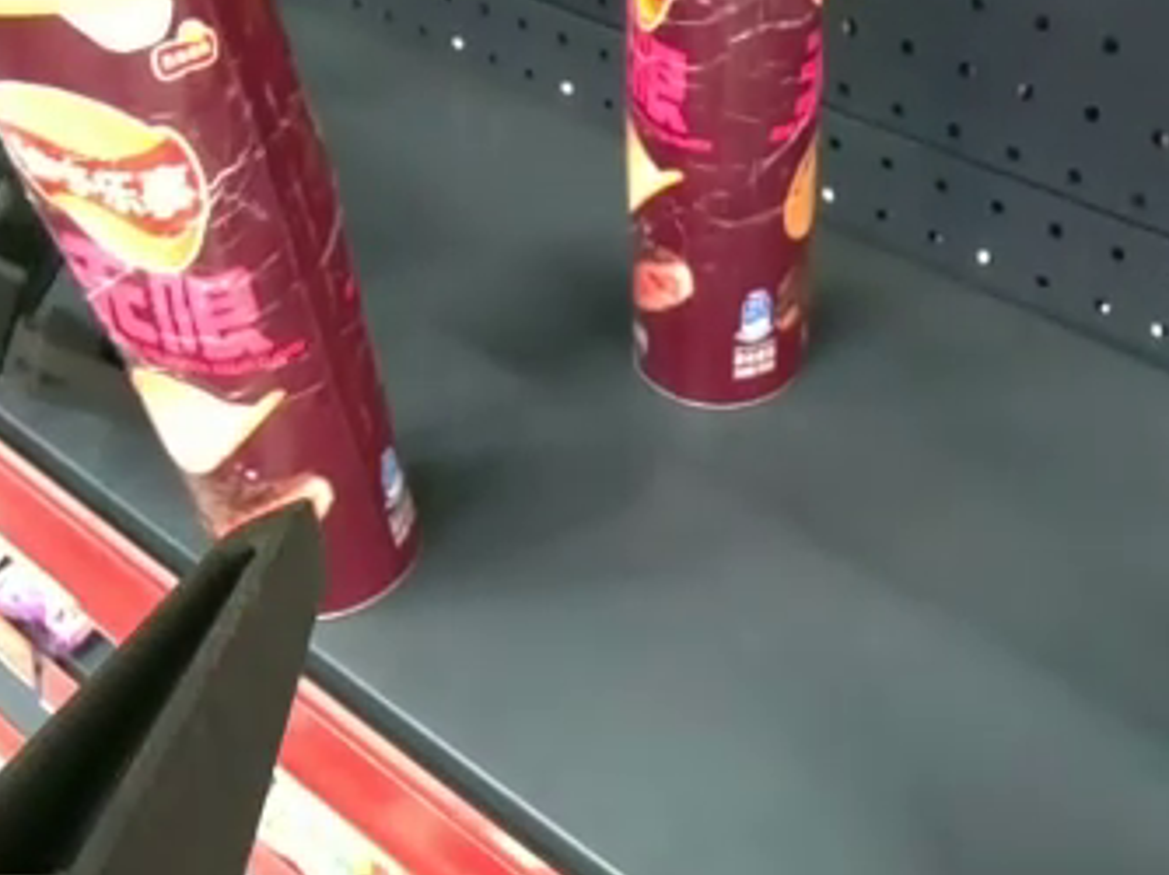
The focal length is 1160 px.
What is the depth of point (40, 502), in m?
0.41
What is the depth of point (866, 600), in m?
0.36
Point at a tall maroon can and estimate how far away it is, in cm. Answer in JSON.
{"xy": [120, 43], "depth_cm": 21.6}
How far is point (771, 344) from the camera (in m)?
0.40
